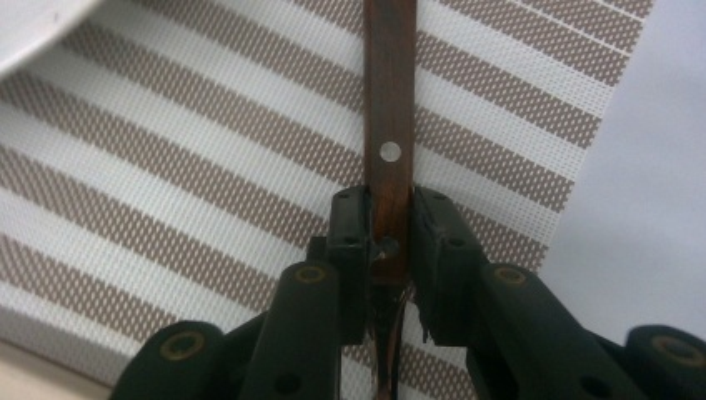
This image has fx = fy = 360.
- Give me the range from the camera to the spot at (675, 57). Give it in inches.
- The depth is 4.7 in.
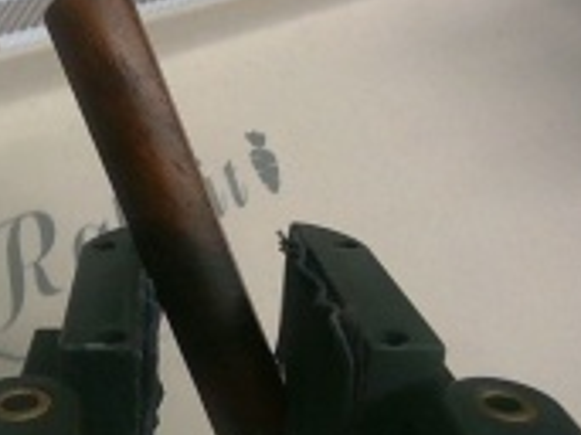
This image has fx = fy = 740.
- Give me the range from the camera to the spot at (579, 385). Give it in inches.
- The depth is 8.8 in.
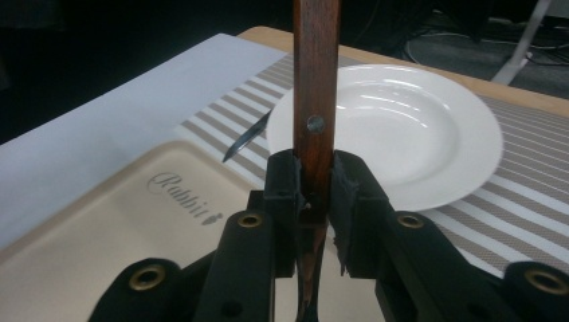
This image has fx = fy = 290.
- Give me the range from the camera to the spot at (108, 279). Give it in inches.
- The depth is 9.5 in.
